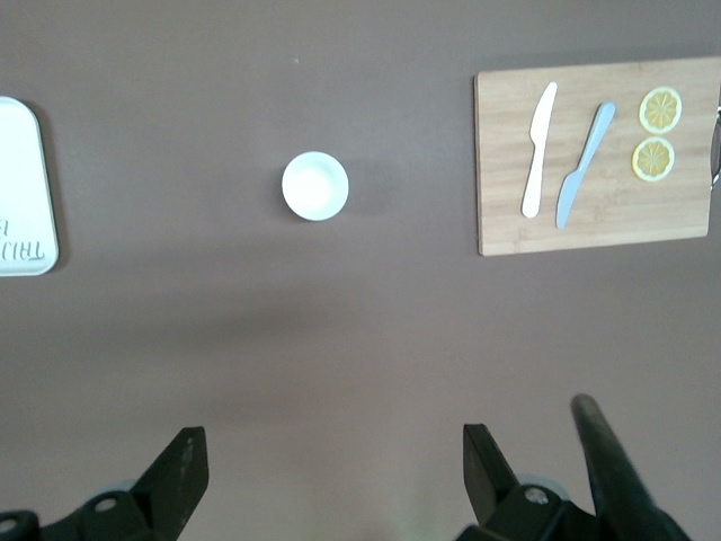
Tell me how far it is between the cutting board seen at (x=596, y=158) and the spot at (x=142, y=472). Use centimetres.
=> 78.3 cm.
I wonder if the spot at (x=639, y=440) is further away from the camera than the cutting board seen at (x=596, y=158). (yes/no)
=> Yes.
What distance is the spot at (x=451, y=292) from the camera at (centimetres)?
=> 61.9 cm.
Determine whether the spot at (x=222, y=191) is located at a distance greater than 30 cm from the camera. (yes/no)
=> Yes.
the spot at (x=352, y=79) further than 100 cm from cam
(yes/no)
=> No.
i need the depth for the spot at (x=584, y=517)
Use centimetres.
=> 10.3 cm.
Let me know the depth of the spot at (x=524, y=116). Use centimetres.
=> 56.2 cm.
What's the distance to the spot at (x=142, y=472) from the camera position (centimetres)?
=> 64.1 cm.
